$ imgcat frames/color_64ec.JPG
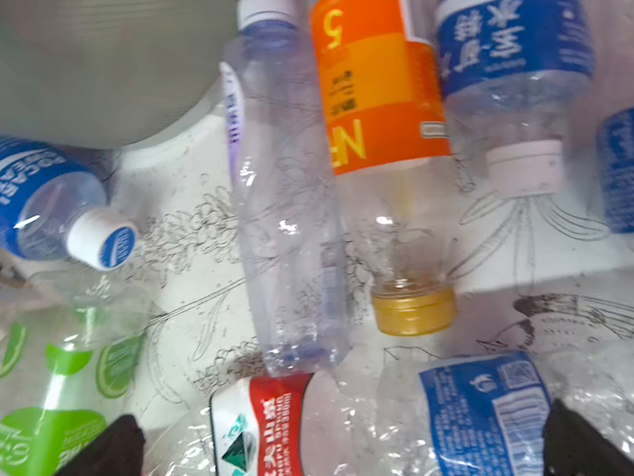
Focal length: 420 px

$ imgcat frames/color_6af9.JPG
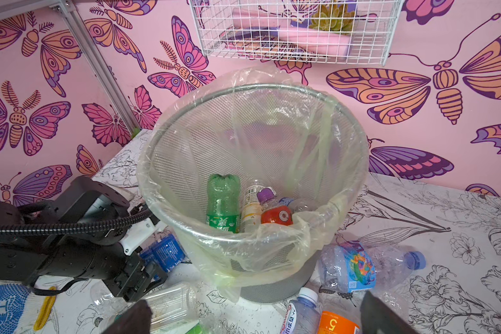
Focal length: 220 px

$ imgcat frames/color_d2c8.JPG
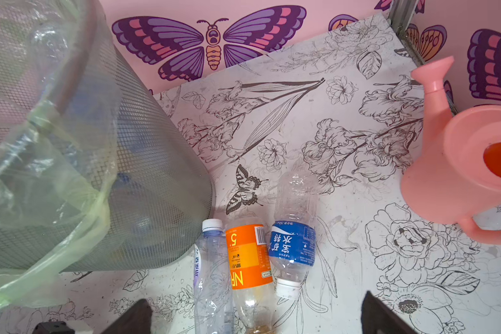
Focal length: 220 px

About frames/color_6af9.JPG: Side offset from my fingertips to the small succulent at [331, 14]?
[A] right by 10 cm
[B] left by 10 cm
A
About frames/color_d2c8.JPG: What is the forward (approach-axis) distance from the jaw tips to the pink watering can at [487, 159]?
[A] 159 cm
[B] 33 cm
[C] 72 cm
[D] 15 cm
D
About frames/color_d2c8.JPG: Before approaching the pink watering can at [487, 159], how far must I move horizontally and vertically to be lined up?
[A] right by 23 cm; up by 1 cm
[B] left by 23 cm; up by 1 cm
A
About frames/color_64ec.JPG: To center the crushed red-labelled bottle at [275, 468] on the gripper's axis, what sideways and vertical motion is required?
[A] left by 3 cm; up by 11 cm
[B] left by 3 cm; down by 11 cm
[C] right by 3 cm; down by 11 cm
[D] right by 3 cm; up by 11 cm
B
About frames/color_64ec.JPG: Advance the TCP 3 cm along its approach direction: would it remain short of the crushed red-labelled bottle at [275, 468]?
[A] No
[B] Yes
B
